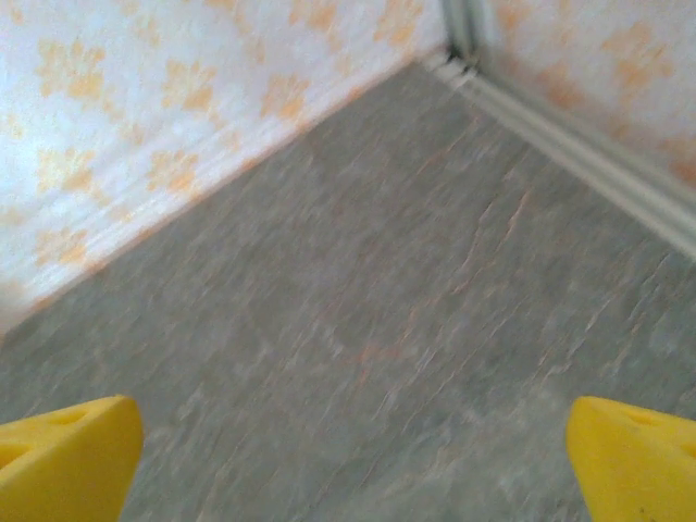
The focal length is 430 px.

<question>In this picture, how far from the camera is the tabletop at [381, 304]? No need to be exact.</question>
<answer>Approximately 319mm</answer>
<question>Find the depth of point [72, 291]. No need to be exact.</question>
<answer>Approximately 462mm</answer>
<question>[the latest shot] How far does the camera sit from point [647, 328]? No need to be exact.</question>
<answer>Approximately 248mm</answer>
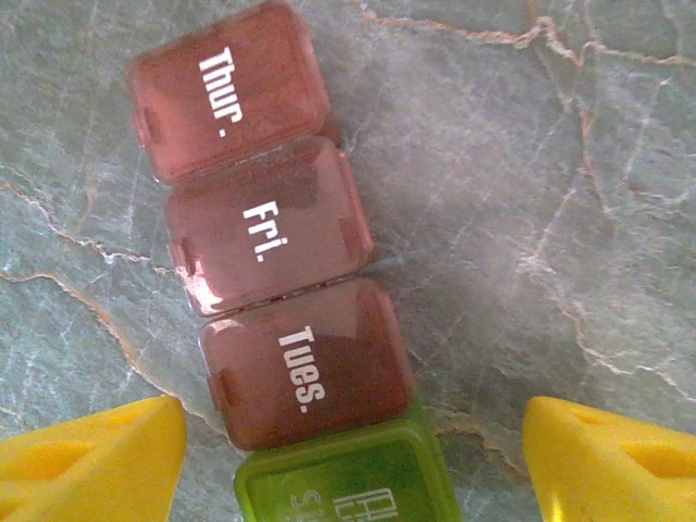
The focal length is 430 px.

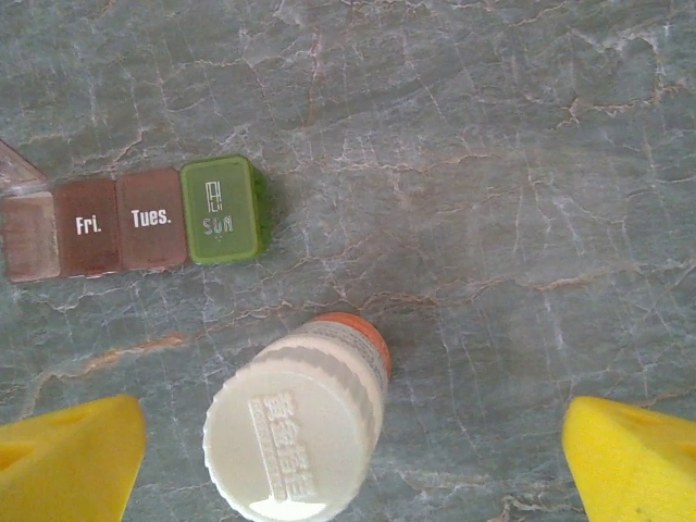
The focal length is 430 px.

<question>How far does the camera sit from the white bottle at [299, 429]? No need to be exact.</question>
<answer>Approximately 99mm</answer>
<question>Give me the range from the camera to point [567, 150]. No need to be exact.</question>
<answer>Approximately 169mm</answer>
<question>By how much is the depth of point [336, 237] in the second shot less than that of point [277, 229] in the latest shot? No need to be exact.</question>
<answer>100mm</answer>
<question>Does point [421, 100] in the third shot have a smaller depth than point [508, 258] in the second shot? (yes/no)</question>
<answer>No</answer>
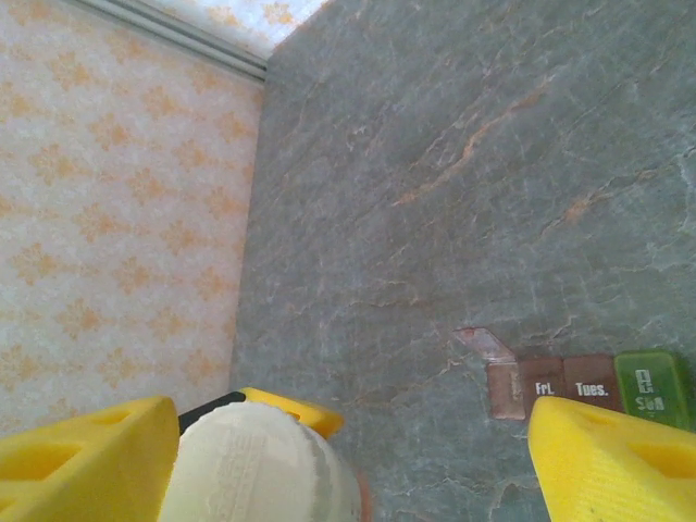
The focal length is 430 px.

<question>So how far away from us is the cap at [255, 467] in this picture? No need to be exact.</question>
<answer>Approximately 101mm</answer>
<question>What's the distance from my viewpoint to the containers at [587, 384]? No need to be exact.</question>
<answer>Approximately 243mm</answer>
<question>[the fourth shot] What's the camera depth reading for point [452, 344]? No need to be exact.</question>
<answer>Approximately 350mm</answer>
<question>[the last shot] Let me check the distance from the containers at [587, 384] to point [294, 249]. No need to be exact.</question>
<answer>Approximately 407mm</answer>
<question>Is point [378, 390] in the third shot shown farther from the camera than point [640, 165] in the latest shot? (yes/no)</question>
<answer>No</answer>
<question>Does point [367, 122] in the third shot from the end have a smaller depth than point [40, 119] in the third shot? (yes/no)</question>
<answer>Yes</answer>
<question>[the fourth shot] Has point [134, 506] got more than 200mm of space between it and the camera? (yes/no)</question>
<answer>No</answer>
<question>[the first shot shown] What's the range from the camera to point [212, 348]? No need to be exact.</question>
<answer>Approximately 353mm</answer>
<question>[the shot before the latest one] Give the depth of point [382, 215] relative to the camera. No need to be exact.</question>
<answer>Approximately 179mm</answer>
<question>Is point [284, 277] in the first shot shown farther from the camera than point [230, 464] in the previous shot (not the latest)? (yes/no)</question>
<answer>Yes</answer>
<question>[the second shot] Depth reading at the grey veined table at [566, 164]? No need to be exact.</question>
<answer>Approximately 97mm</answer>
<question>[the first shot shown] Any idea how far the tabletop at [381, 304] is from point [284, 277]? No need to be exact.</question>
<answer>Approximately 95mm</answer>
